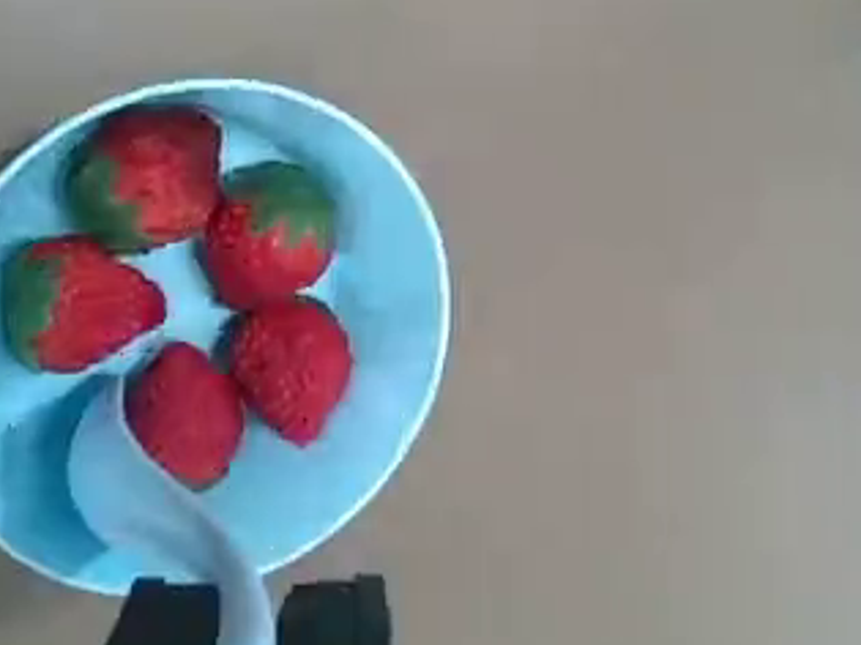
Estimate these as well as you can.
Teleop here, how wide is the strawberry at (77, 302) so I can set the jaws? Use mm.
Roughly 31 millimetres.
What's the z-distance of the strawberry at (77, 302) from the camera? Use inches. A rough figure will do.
That's 9 inches.
